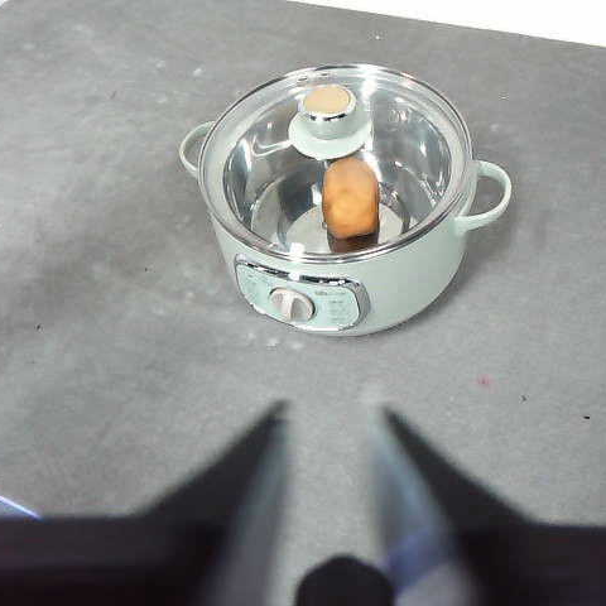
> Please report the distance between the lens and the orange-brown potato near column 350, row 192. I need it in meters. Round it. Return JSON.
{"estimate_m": 0.52}
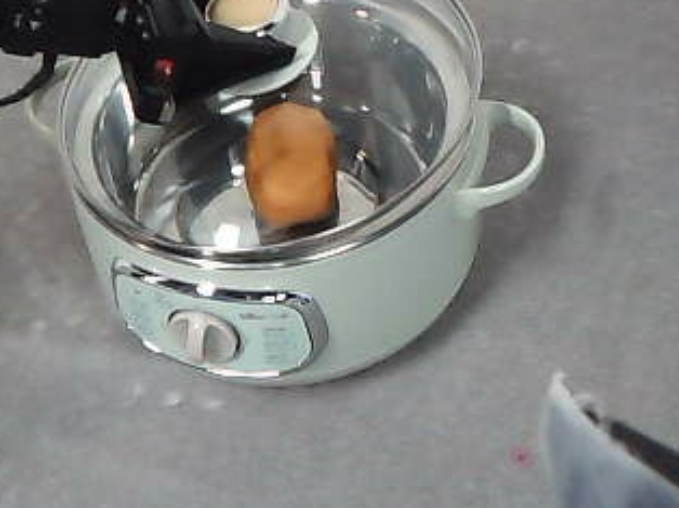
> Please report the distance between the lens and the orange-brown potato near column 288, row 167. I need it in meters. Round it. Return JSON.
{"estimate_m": 0.56}
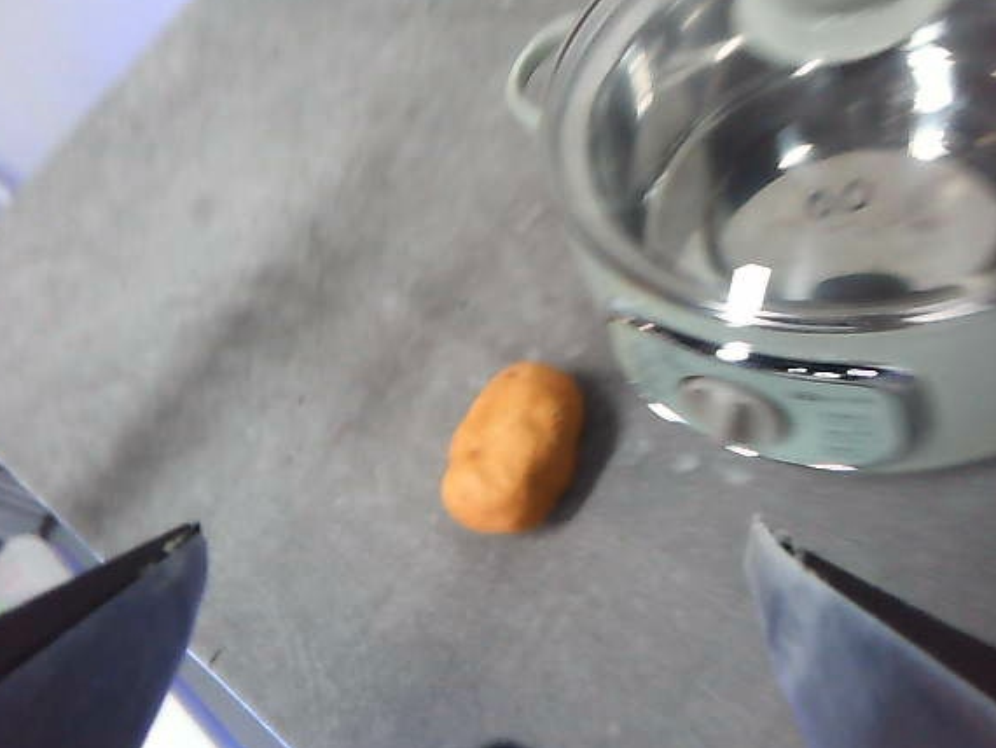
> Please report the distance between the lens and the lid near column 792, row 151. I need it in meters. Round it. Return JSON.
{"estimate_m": 0.41}
